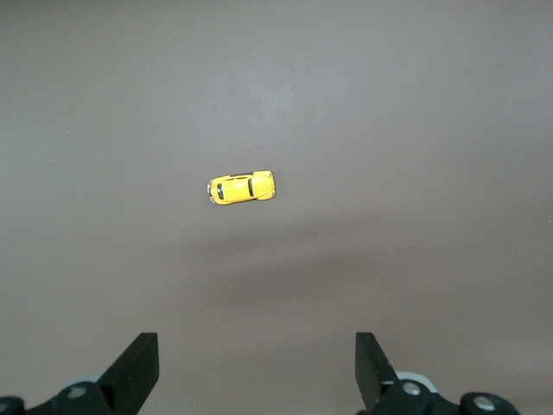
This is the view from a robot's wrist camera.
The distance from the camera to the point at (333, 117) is 55 cm.
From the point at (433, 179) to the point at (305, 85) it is 27 cm.
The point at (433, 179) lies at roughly 57 cm from the camera.
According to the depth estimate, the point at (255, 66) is 54 cm from the camera.
